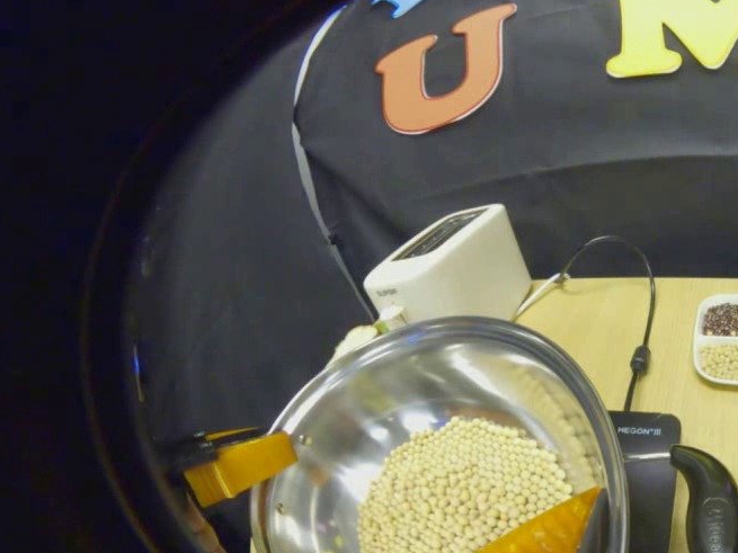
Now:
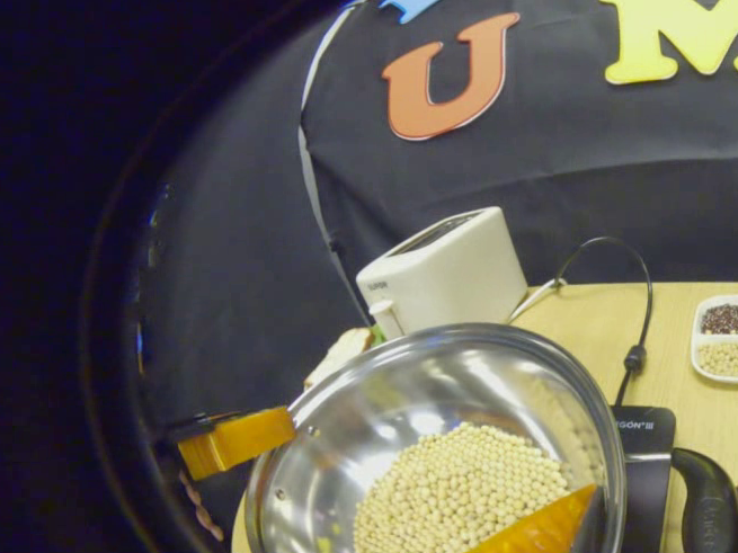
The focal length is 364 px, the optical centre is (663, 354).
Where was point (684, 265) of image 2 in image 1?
[686, 263]
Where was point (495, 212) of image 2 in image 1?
[498, 209]
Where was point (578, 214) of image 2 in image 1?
[580, 208]
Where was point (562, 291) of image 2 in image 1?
[566, 285]
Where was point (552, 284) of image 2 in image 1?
[556, 279]
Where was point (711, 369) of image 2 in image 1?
[712, 372]
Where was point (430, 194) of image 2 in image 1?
[430, 187]
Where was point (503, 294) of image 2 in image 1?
[508, 291]
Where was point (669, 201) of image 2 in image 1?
[671, 196]
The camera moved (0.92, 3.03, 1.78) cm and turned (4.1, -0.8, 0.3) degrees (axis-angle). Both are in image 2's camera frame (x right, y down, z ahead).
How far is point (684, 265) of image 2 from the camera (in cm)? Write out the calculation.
Same point in image 1: (686, 263)
Lens distortion: too large to triangulate
Depth ≈ 62.1 cm
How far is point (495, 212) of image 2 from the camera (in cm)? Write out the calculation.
Same point in image 1: (498, 209)
Lens distortion: too large to triangulate
Depth ≈ 42.1 cm
